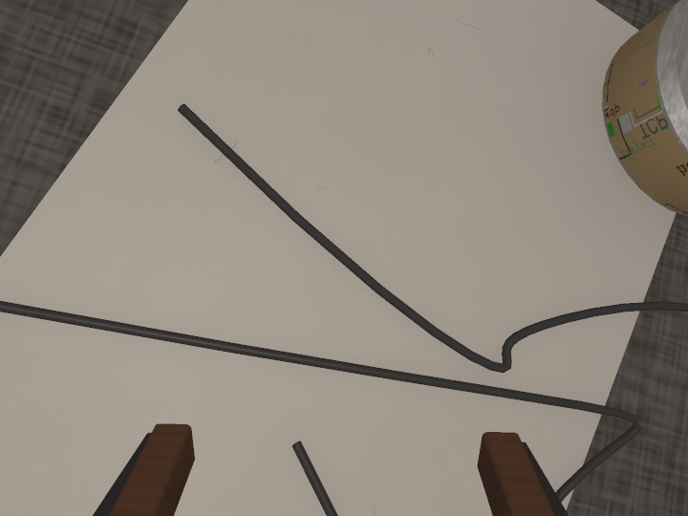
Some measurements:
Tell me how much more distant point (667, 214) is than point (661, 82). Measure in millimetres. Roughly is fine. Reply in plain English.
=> Along the optical axis, point (667, 214) is offset behind point (661, 82) by 31mm.
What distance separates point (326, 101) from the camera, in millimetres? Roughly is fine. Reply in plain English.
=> Relative to the camera, point (326, 101) sits at a depth of 180mm.
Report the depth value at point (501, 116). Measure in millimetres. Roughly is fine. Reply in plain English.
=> Along the camera's viewing axis, point (501, 116) is 194mm out.
